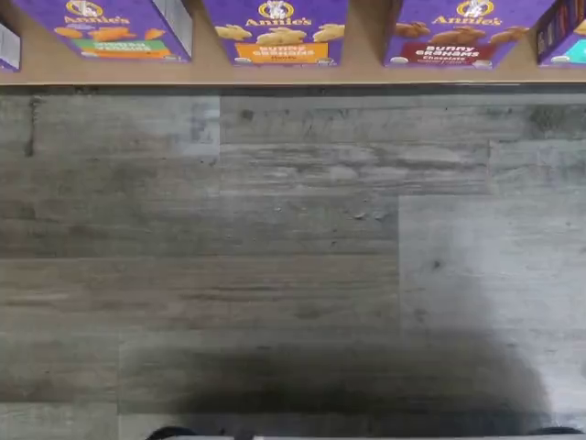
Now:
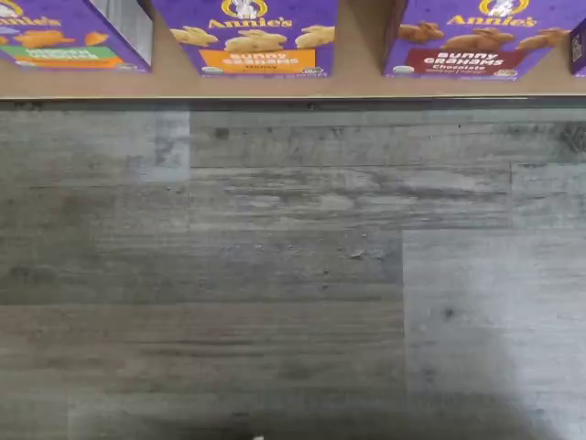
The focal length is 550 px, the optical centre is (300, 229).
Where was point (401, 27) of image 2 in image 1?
[397, 25]
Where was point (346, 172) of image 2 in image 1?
[351, 147]
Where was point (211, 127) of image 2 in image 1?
[238, 110]
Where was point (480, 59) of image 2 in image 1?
[460, 51]
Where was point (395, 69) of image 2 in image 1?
[392, 60]
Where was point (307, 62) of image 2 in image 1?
[321, 54]
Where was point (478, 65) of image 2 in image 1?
[459, 56]
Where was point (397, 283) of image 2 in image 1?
[394, 240]
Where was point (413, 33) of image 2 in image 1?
[406, 30]
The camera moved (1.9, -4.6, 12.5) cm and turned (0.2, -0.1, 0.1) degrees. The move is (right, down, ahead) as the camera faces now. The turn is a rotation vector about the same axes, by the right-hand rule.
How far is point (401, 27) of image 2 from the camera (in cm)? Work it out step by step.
In image 1: (397, 25)
Lens distortion: small
With the camera's turn undone = (397, 25) rotated by (-0.2, 0.1, -0.1) degrees = (398, 27)
Disparity in x = 398 - 401 = -3 px, too small to triangulate
Depth ≈ 45.2 cm
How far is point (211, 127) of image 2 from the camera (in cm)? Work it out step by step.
In image 1: (238, 110)
Lens distortion: small
With the camera's turn undone = (238, 110) rotated by (-0.2, 0.1, -0.1) degrees = (239, 112)
Disparity in x = 239 - 211 = 28 px
Pixels from centre = 239 - 300 = -61 px
Depth = (focal length · move right - pixels from centre · move ahead) / disparity = (550 · 1.9 - (-61) · 12.5) / 28 = (1045 - (-762.5)) / 28 = 1807.5 / 28 = 64.6 cm
